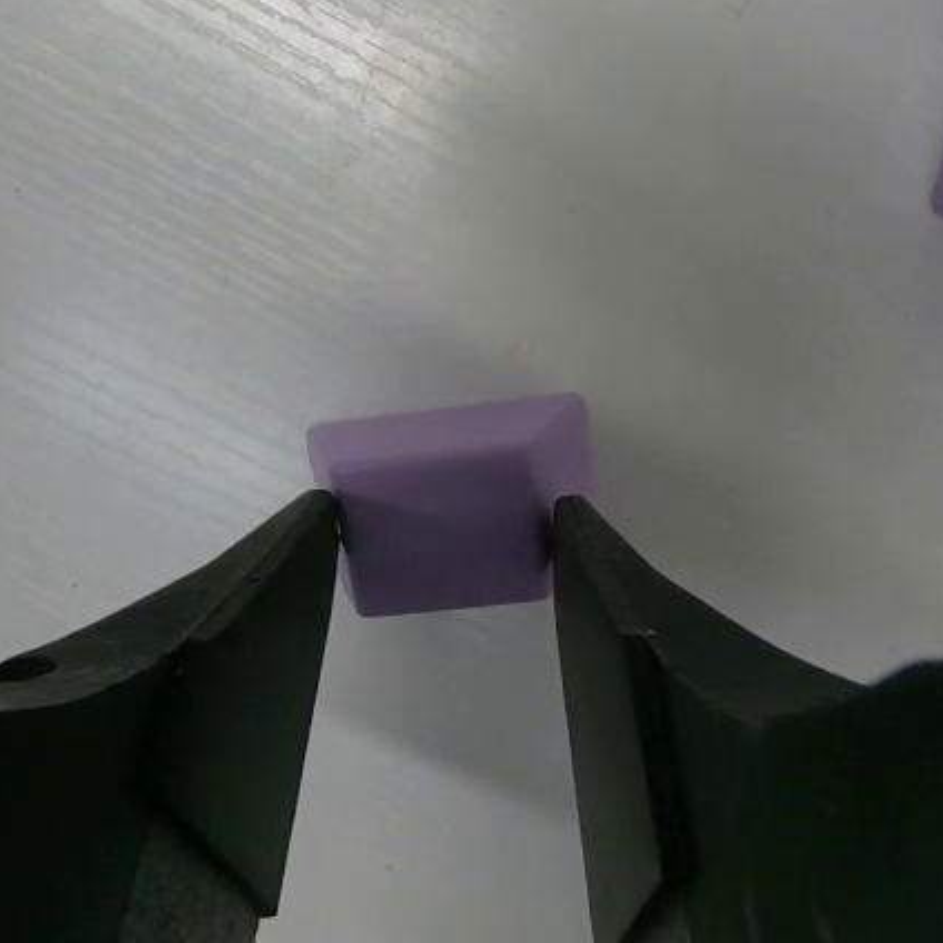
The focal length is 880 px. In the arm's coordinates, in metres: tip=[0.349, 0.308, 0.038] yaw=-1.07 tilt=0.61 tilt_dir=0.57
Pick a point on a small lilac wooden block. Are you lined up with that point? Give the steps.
Small lilac wooden block: pixel (448, 492)
Where the gripper would land if it went straight down: (442, 510)
Offset right in the picture ≈ 0.001 m
Offset up in the picture ≈ 0.003 m
Picture right, in the arm's axes = (cos(yaw), sin(yaw)) = (cos(-1.07), sin(-1.07)) = (0.480, -0.877)
Picture up, in the arm's axes = (-sin(yaw), cos(yaw)) = (0.877, 0.480)
Move = offset right × picture right + offset up × picture up = 0.001 × (0.480, -0.877) + 0.003 × (0.877, 0.480) = (0.003, 0.001) m
Goal = tip + move = (0.349, 0.308) + (0.003, 0.001) = (0.352, 0.309) m
Distance to move = √(0.003² + 0.001²) = 0.003 m
Lined up (within 0.02 m)? 0.003 < 0.02, so yes
